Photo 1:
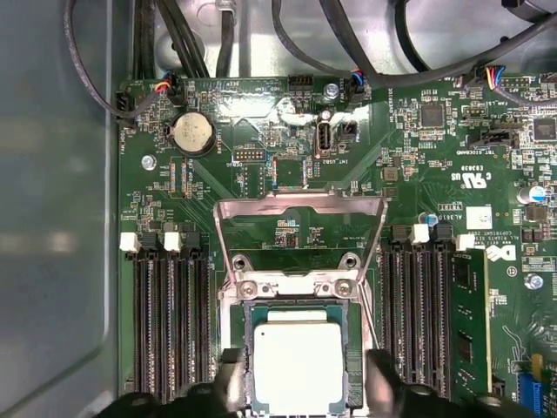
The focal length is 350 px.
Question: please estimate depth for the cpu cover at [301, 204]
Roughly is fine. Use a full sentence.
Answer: Looking through the camera, the cpu cover at [301, 204] is about 176 mm away.

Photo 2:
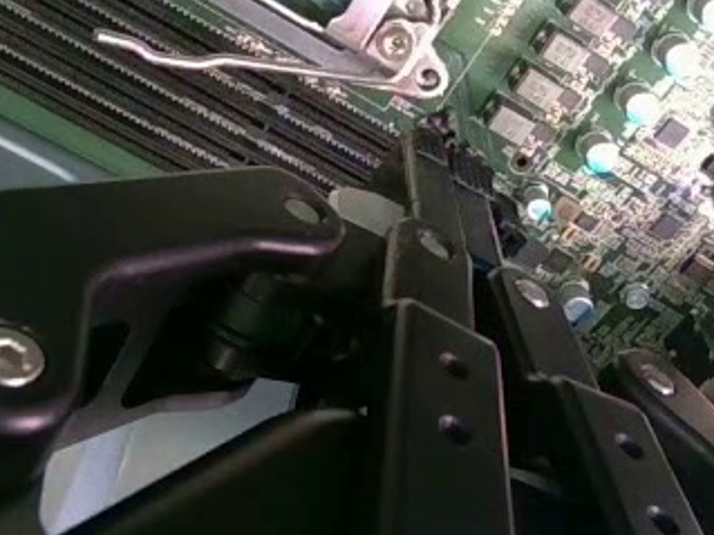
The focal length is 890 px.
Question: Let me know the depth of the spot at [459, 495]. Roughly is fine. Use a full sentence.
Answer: The spot at [459, 495] sits 76 mm from the camera.

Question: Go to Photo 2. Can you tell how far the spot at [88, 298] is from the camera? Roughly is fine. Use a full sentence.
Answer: From where the picture was taken, the spot at [88, 298] is about 81 mm away.

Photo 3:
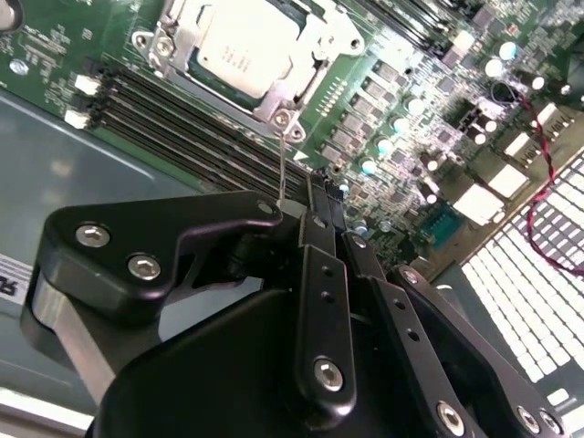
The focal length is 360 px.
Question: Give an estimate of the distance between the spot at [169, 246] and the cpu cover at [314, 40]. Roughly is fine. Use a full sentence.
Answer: The straight-line distance between the spot at [169, 246] and the cpu cover at [314, 40] is 141 mm.

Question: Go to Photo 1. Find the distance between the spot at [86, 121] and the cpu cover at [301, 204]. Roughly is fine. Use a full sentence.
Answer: The distance of the spot at [86, 121] from the cpu cover at [301, 204] is about 107 mm.

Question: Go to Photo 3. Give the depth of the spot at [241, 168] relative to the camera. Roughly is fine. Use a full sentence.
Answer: The estimated depth of the spot at [241, 168] from the camera is 217 mm.

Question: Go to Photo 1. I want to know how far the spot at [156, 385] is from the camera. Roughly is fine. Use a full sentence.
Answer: The camera sees the spot at [156, 385] at a depth of 171 mm.

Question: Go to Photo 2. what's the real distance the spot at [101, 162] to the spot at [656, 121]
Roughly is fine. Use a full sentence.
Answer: The distance of the spot at [101, 162] from the spot at [656, 121] is about 138 mm.

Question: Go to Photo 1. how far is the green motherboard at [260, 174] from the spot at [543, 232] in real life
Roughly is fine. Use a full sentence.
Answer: The distance of the spot at [543, 232] from the green motherboard at [260, 174] is about 147 mm.

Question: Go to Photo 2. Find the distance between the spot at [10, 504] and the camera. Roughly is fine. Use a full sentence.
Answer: The estimated depth of the spot at [10, 504] from the camera is 72 mm.

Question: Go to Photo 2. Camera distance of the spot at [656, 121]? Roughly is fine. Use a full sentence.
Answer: The photo places the spot at [656, 121] at a depth of 215 mm.

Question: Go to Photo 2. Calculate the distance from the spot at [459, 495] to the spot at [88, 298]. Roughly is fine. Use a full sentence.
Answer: From the spot at [459, 495] to the spot at [88, 298] it is 38 mm.

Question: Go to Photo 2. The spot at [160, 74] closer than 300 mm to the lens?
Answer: yes

